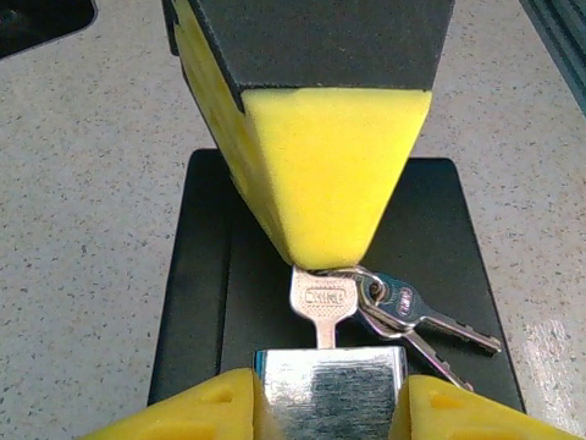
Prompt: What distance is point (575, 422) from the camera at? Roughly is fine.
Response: Around 10 inches

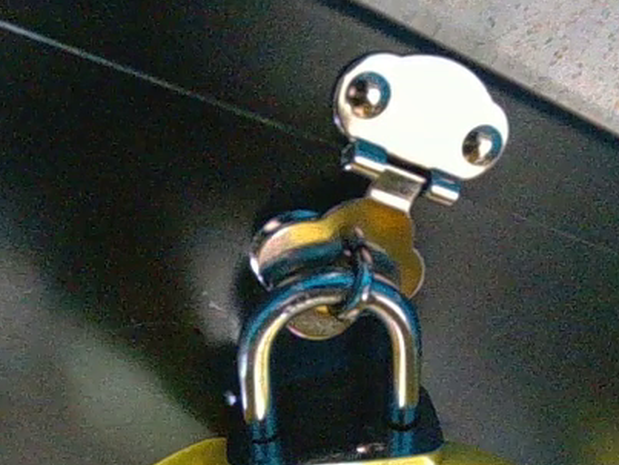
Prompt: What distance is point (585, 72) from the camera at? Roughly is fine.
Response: Around 11 inches

